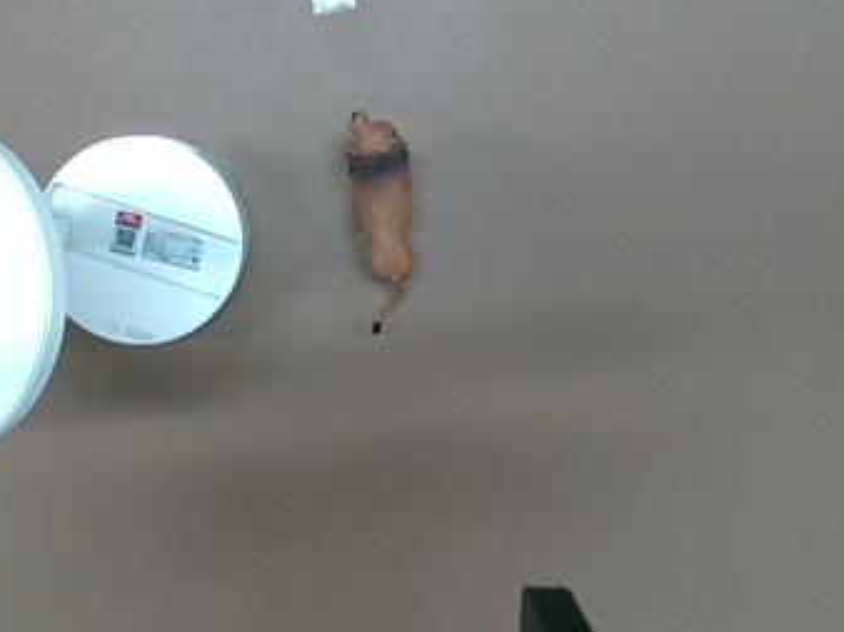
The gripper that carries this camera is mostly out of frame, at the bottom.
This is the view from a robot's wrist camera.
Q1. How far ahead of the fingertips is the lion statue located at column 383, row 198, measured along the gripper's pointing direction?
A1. 35.1 cm.

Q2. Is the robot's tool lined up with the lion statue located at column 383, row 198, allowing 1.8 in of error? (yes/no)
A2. No.

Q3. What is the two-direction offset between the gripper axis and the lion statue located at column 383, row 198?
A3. 5.3 cm right, then 5.5 cm up.

